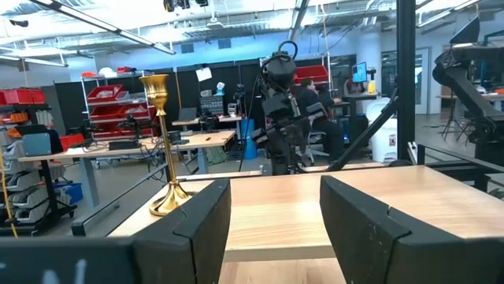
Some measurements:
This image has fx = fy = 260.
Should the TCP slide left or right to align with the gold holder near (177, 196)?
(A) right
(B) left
(B) left
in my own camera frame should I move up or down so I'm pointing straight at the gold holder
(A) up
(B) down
(B) down
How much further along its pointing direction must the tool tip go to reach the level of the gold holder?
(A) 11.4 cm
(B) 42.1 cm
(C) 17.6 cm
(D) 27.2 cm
(C) 17.6 cm
